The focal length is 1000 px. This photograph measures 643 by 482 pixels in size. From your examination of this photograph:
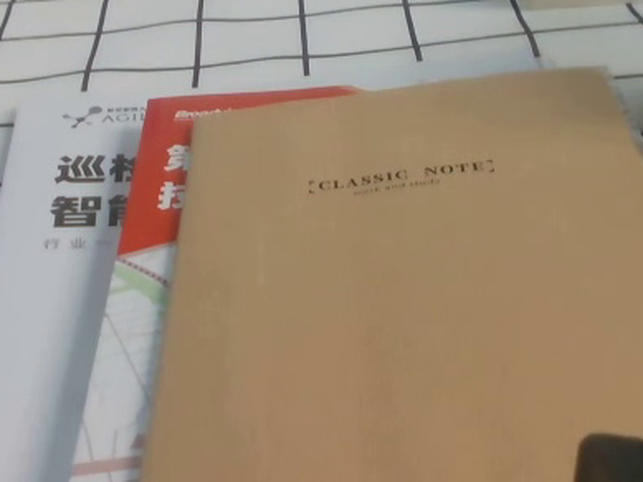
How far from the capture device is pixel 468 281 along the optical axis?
0.29 m

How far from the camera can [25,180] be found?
1.257ft

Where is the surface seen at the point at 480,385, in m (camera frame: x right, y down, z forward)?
(0.041, 0.038, 0.264)

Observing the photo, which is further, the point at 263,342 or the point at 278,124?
the point at 278,124

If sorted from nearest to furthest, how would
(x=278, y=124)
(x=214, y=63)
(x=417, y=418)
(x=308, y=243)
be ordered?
(x=417, y=418) → (x=308, y=243) → (x=278, y=124) → (x=214, y=63)

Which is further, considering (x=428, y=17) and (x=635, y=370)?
(x=428, y=17)

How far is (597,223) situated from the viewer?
0.31 meters

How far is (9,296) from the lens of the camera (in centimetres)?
33.1

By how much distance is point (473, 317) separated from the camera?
0.28 meters

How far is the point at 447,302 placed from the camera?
28.9cm

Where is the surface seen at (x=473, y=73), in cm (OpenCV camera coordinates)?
(6.2, -6.8, 41.9)

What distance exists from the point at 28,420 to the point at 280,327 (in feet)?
0.26

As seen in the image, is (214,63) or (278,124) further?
(214,63)

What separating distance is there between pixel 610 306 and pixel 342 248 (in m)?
0.08

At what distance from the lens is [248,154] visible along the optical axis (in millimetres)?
356

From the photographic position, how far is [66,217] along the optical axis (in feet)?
1.19

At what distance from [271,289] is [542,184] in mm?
94

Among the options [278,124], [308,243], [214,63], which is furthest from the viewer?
[214,63]

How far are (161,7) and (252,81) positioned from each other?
92 millimetres

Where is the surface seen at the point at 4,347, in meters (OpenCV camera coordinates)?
(-0.100, 0.034, 0.313)

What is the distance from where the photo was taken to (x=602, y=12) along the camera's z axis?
17.68 inches

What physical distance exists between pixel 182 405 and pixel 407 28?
24.4 centimetres

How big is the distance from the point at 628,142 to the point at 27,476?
8.50 inches
